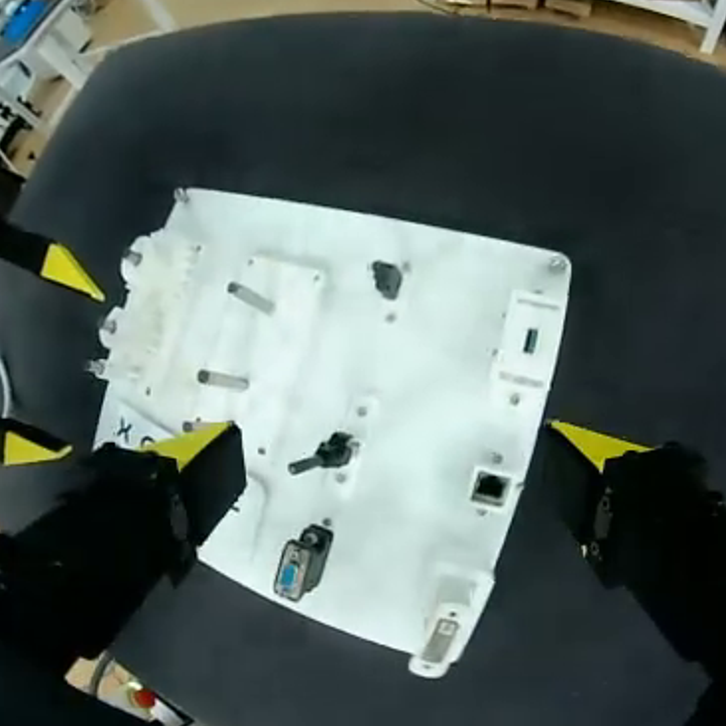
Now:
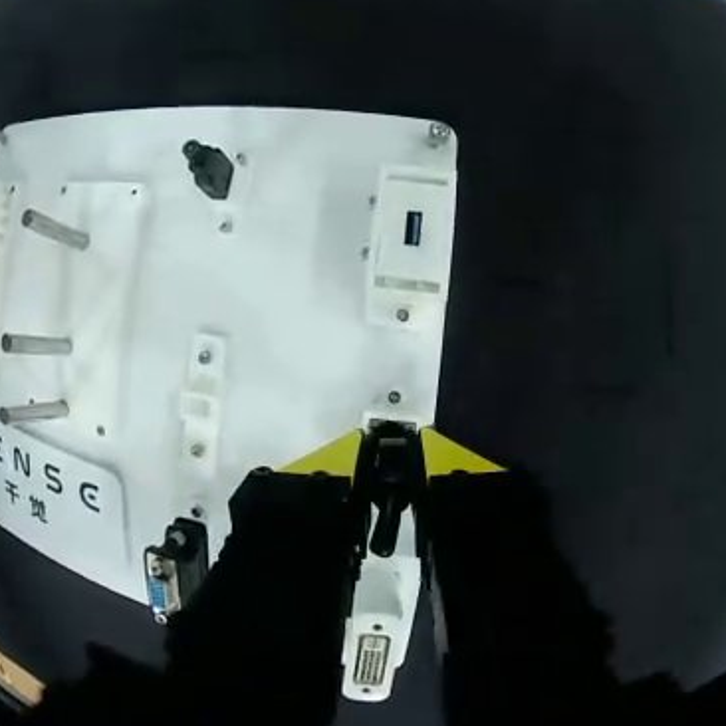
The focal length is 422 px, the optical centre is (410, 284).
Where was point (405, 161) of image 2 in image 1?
[531, 288]
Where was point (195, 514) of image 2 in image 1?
[325, 524]
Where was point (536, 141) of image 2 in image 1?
[631, 270]
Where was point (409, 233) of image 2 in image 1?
[527, 343]
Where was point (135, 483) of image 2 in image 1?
[280, 494]
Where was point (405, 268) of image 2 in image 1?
[521, 368]
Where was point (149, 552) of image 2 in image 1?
[290, 543]
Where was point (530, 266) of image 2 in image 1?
[613, 372]
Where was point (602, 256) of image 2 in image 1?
[671, 367]
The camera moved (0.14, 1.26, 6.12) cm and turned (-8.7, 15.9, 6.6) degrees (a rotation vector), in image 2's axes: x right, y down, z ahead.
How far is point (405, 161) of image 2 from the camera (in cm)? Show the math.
In image 1: (531, 288)
Lens distortion: small
Without the rotation = (531, 288) rotated by (8.7, -15.9, -6.6) degrees = (407, 217)
Parallax in y = 217 − 161 = 56 px
Pixels from centre = 217 − 284 = -67 px
Depth = (focal length × move down − pixels from centre × move ahead) ÷ parallax = (422 × 1.26 − (-67) × 6.12) ÷ 56 = (531.72 − (-410.04)) ÷ 56 = 941.76 ÷ 56 = 16.8 cm
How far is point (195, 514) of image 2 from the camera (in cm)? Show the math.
In image 1: (325, 524)
Lens distortion: too large to triangulate
Depth ≈ 14.1 cm
